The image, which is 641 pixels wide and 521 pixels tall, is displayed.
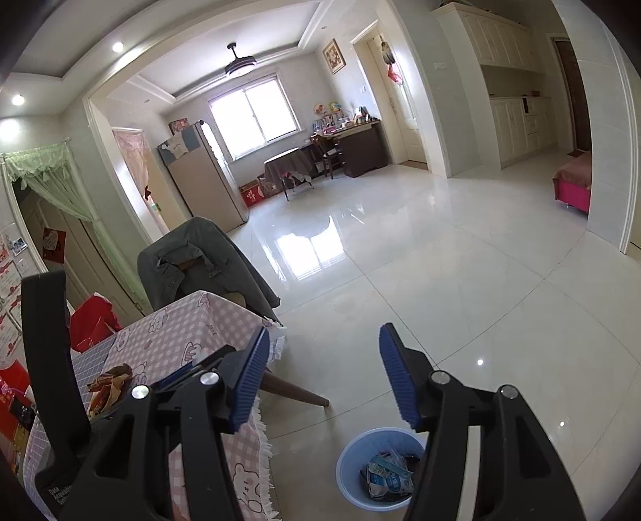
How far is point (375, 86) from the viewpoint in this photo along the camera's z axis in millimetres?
2801

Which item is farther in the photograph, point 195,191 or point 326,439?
point 195,191

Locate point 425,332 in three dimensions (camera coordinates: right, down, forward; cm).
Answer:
(47.5, 28.8, 103.3)

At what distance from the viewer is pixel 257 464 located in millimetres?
289

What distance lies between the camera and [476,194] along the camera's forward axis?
185.6cm

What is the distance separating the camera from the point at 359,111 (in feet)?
11.452

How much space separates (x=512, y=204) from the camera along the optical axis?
60.08 inches

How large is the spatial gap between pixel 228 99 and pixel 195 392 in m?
5.121

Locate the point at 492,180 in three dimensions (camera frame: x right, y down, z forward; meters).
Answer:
(1.766, -0.911, 1.976)

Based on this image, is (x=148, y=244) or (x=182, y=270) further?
(x=148, y=244)

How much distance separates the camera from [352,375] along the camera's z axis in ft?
3.268

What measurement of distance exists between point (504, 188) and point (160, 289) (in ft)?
9.068

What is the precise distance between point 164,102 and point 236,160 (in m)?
1.876

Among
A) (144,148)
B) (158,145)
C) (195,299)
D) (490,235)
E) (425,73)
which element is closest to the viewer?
(195,299)

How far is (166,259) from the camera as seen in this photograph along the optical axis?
988mm

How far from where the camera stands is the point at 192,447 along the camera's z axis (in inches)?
1.78

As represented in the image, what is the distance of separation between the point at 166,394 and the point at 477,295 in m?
1.296
